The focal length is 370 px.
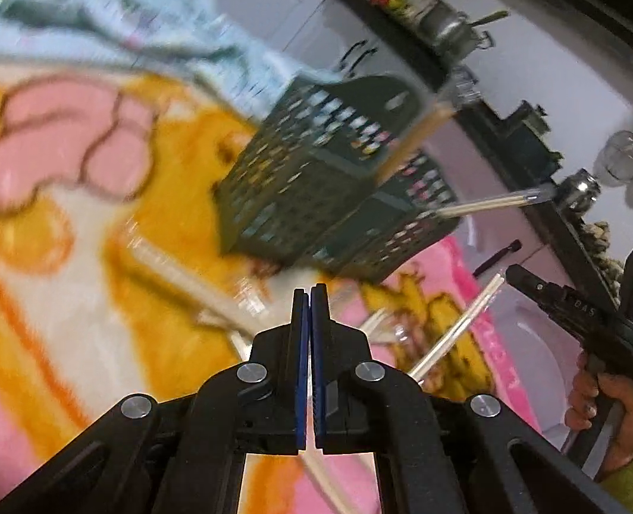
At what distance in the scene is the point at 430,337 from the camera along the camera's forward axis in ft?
1.25

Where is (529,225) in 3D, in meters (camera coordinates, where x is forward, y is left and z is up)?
(0.585, -0.388, 0.047)

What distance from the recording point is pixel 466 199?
0.69m

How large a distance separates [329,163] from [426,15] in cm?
122.2

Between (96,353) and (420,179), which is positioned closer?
(96,353)

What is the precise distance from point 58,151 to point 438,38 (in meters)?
1.25

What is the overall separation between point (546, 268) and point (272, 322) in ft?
1.72

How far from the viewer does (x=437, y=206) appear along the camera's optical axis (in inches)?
12.85

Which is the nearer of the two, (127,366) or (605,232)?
(127,366)

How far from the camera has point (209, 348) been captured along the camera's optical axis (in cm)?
21.0

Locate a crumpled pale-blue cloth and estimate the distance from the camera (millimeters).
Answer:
(78, 9), 248 millimeters

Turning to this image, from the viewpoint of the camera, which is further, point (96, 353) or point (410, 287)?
point (410, 287)

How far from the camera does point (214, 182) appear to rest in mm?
298

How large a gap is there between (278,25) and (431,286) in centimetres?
124.5

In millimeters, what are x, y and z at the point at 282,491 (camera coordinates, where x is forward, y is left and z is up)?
(182, 18, -138)

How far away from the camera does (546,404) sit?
1.655 feet

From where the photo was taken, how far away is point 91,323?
0.550ft

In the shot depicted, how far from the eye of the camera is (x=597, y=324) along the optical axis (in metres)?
0.22
